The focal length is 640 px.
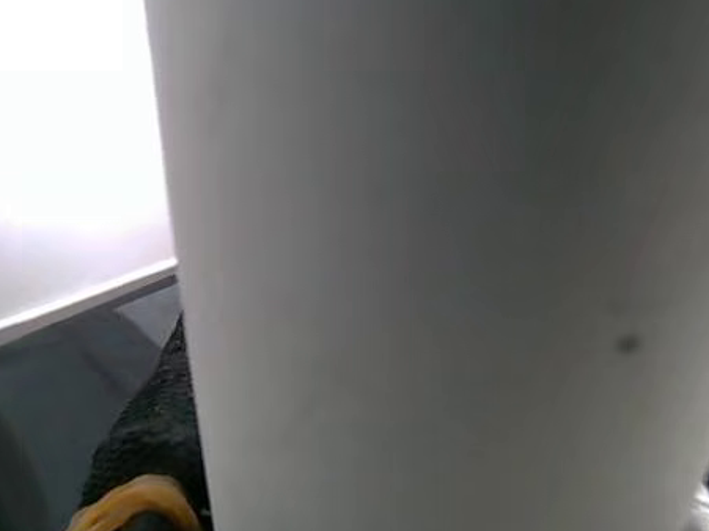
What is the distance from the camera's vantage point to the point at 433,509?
58mm

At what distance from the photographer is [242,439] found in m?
0.06

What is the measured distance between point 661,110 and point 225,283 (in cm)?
3.6

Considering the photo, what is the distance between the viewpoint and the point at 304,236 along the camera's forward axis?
0.05 metres

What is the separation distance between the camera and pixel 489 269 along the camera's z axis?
47 millimetres

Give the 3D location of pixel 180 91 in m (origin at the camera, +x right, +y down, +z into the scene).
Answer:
(-0.014, -0.014, 0.051)

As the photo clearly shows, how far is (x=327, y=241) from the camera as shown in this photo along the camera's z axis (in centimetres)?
4.9

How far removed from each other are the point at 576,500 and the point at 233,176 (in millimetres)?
41

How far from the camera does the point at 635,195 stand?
0.05m

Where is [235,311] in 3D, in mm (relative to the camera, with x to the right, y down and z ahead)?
(-10, 4, 55)

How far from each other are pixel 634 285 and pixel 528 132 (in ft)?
0.05

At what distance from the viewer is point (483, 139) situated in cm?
4.4

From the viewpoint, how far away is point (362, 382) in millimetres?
53

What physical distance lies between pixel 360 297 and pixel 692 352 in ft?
0.09

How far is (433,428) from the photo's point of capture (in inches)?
2.12

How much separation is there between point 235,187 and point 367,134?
12 millimetres

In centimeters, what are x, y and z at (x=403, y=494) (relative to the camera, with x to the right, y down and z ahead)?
(0.4, 2.0, 5.8)
